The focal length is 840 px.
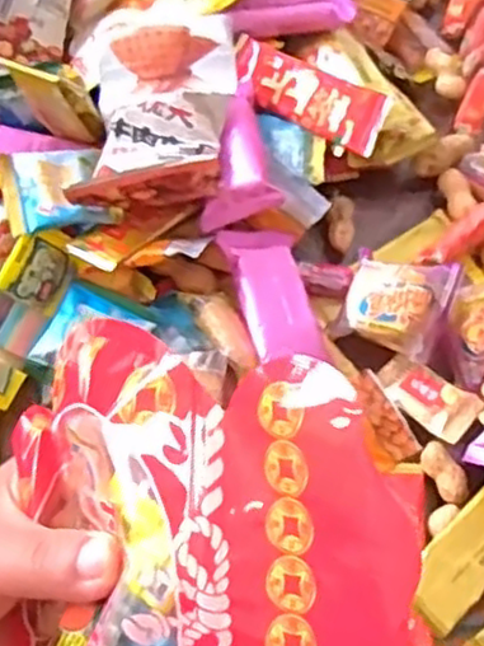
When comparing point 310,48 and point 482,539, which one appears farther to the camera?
point 310,48

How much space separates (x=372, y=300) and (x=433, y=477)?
0.314 feet

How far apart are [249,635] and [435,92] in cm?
41.9

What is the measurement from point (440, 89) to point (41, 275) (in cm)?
27.8

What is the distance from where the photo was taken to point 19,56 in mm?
492

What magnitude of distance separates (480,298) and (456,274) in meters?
0.018

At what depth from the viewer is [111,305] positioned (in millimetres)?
444

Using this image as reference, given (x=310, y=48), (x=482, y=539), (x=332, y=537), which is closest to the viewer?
(x=332, y=537)

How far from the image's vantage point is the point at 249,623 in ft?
0.701

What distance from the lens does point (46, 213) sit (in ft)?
1.409

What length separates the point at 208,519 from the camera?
221mm

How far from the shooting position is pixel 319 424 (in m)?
0.208

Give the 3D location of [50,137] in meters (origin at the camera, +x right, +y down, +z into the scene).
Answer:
(-0.106, -0.102, 0.467)

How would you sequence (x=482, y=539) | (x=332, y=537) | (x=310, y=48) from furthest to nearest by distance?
(x=310, y=48) → (x=482, y=539) → (x=332, y=537)

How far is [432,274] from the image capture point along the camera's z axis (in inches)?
17.57

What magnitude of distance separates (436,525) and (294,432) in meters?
0.231

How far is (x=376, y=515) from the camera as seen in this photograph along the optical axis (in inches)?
8.24

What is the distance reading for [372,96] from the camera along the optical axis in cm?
46.0

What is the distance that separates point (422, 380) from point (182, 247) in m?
0.144

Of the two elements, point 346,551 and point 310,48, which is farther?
point 310,48

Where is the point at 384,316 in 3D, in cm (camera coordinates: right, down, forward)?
(7.3, -0.3, 43.8)

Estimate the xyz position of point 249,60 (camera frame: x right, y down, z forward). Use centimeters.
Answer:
(0.4, -15.3, 50.1)

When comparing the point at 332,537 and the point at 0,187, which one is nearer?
the point at 332,537
